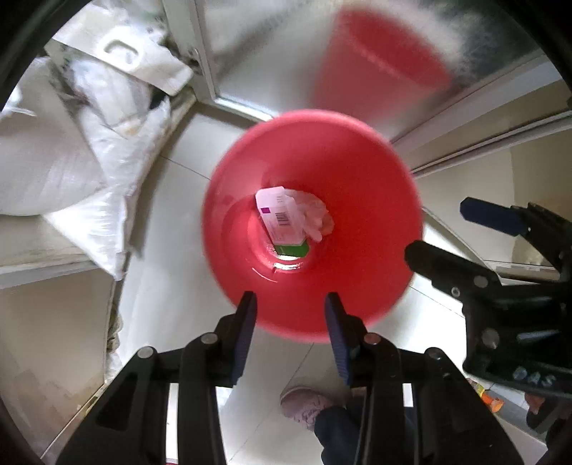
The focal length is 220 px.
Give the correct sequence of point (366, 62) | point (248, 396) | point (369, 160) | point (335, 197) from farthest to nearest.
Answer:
point (248, 396) → point (335, 197) → point (369, 160) → point (366, 62)

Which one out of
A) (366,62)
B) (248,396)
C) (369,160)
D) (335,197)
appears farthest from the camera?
(248,396)

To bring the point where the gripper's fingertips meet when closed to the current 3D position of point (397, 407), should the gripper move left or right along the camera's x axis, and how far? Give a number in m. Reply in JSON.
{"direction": "right", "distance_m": 0.030}

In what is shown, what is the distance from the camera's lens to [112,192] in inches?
9.15

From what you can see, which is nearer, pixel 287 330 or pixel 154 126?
pixel 287 330

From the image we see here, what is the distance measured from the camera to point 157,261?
0.381 metres

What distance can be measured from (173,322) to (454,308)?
704 mm

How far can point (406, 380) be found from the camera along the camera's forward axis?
2.37 inches

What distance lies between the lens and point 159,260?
382 millimetres

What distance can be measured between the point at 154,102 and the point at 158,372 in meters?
0.375

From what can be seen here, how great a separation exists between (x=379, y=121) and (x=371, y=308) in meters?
0.231

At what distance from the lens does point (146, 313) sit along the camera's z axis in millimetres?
378

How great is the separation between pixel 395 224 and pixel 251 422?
1.789ft

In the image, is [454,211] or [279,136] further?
[454,211]

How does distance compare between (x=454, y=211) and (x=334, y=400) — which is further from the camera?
(x=334, y=400)

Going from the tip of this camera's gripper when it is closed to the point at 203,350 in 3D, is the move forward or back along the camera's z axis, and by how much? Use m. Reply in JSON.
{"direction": "back", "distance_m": 0.063}

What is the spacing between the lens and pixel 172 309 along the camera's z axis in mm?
384

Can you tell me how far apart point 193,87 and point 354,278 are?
0.406m

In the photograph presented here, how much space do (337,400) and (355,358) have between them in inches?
19.91

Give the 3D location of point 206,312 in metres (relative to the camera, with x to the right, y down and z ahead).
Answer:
(-0.162, 0.140, 0.392)

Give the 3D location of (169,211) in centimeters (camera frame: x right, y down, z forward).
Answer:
(-23.9, -5.9, 38.6)

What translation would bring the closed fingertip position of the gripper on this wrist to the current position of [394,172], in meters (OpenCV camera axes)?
(0.114, -0.109, 0.080)

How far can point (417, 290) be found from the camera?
44.0 cm

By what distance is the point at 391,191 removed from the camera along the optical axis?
0.757 ft

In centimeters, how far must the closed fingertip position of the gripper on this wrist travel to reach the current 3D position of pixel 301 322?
9.5

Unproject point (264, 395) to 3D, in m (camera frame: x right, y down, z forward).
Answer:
(-0.057, 0.349, 0.407)

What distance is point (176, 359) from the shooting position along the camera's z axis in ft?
0.226
